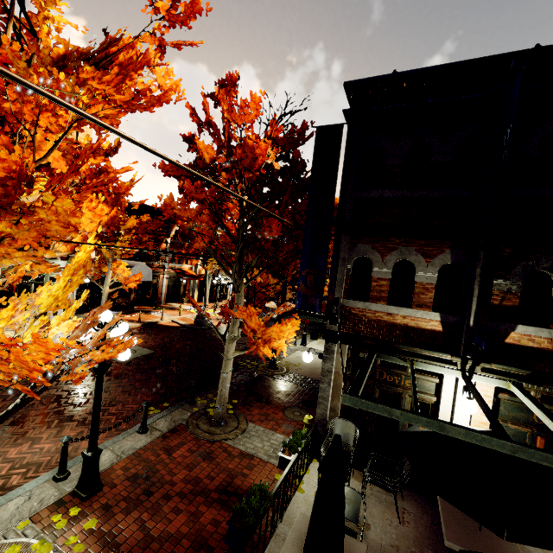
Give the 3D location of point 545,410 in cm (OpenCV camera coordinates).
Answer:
(421, 210, 433)

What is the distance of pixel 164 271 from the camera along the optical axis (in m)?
27.8

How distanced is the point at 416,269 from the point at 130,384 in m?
10.8

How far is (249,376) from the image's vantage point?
40.7 feet

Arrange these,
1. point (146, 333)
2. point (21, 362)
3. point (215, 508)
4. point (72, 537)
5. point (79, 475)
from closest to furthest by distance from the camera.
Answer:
point (21, 362) < point (72, 537) < point (215, 508) < point (79, 475) < point (146, 333)

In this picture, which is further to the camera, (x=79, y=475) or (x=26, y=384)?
(x=26, y=384)

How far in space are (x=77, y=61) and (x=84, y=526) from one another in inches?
302

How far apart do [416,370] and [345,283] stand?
8.85 feet

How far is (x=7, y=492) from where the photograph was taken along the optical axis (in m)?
5.54

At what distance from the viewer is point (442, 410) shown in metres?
6.26

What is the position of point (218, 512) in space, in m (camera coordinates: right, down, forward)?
(-1.16, 4.69, 5.49)

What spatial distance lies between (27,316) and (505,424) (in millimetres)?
8905

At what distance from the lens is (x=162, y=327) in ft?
64.3

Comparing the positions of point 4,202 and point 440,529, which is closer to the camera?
point 4,202

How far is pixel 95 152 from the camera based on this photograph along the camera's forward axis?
548 cm

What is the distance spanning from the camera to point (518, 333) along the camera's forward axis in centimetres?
573

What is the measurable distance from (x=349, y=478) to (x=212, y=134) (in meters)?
9.74

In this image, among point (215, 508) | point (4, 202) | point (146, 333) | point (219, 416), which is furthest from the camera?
point (146, 333)

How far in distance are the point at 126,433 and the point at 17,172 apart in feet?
23.4

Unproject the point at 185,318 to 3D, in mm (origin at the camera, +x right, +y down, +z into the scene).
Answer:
(-7603, 3495, 23062)

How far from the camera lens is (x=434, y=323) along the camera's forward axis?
637 cm

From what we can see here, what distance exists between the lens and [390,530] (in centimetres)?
549
